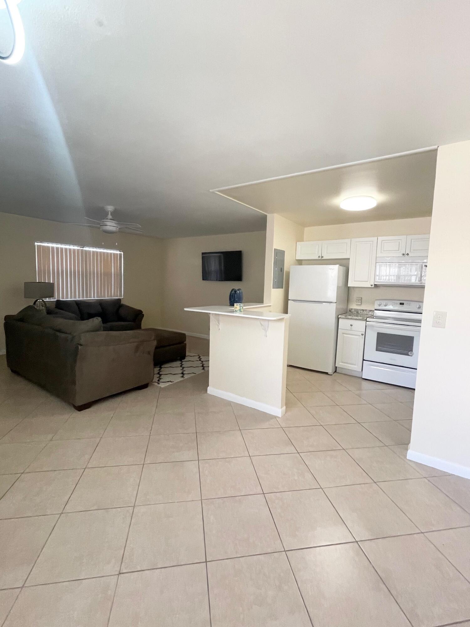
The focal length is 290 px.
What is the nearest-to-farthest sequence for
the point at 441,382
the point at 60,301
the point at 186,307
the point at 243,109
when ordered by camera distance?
the point at 243,109 < the point at 441,382 < the point at 60,301 < the point at 186,307

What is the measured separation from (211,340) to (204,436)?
1.20 metres

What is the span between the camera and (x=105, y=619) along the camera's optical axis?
3.79 feet

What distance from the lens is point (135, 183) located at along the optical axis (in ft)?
9.91

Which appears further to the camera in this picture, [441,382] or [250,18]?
[441,382]

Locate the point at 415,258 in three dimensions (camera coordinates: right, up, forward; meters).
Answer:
(2.36, 0.71, 3.79)

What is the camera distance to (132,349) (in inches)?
128

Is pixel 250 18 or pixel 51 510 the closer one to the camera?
pixel 250 18

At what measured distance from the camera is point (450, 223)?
2059 millimetres

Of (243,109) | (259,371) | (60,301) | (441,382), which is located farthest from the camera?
(60,301)

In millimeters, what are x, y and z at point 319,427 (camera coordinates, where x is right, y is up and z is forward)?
(793, -1069, 2730)

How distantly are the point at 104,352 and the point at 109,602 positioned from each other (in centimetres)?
210

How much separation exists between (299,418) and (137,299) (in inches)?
198

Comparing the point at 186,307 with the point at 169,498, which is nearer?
the point at 169,498

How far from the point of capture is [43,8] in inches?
42.6

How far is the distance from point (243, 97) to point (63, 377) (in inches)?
113

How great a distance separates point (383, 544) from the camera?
1.53 m

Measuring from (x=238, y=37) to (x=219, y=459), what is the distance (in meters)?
2.46

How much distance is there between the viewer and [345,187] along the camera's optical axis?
2.89 metres

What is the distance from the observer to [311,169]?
98.0 inches

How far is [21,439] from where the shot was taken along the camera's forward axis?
7.79 ft

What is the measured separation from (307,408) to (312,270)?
202 cm

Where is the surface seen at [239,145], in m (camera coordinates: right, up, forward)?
(0.03, 1.22, 2.10)
